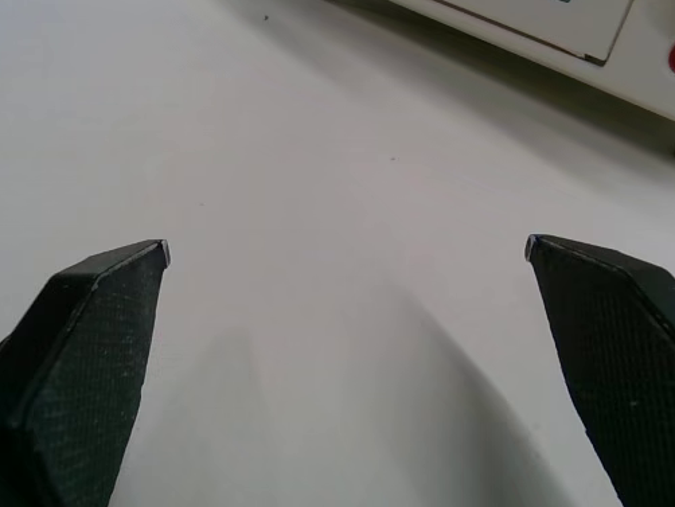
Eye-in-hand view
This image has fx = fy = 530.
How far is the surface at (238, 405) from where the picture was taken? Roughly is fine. 11 cm
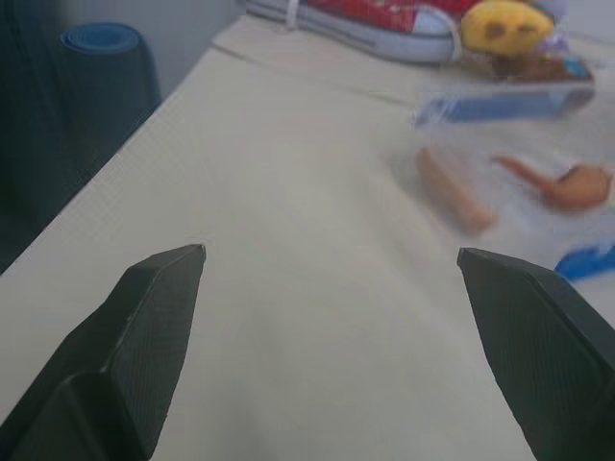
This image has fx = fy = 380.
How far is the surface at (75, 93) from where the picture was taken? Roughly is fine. 77 cm
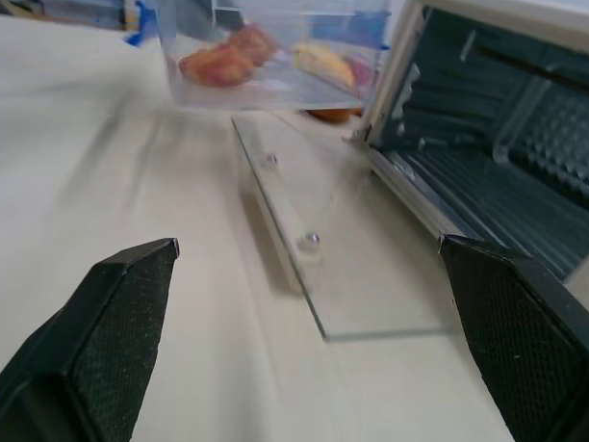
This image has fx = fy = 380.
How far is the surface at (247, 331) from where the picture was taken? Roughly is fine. 21 cm
